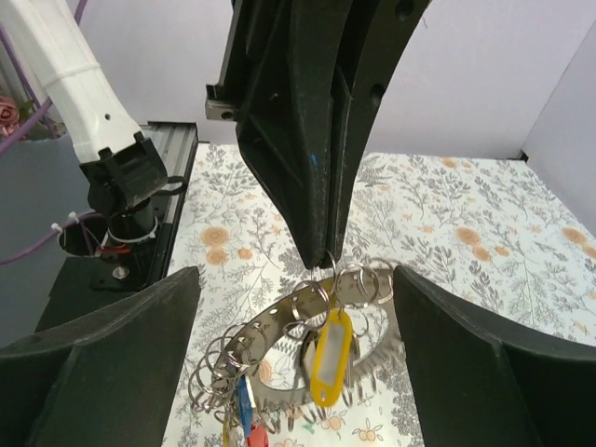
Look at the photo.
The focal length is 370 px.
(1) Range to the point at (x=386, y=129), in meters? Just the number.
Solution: 0.797
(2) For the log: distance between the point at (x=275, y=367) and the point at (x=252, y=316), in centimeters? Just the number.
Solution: 7.1
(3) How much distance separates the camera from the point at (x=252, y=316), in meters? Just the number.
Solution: 0.445
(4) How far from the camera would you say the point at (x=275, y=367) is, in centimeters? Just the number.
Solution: 40.1
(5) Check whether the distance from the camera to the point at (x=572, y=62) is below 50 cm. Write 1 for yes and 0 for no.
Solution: 0
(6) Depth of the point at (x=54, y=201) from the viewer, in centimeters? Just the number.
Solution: 55.7
